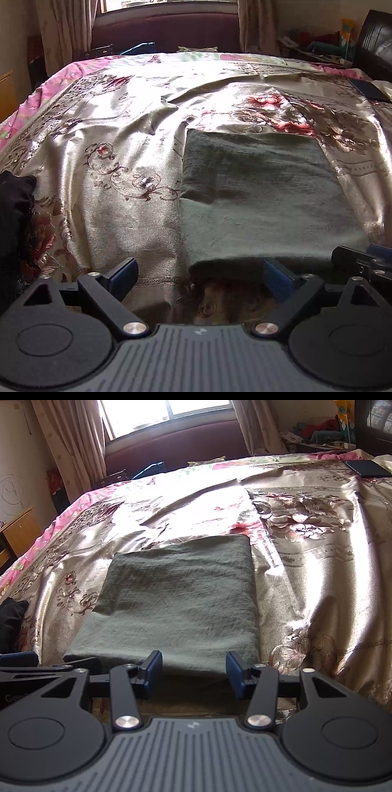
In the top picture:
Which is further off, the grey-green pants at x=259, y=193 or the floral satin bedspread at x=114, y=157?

The floral satin bedspread.

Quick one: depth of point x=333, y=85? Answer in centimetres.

About 64.8 cm.

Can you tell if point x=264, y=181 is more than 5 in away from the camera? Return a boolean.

True

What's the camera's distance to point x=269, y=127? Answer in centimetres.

About 38.4 cm.

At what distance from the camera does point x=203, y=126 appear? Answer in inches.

About 15.8 in.

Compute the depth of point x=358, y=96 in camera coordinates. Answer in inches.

About 24.1 in.

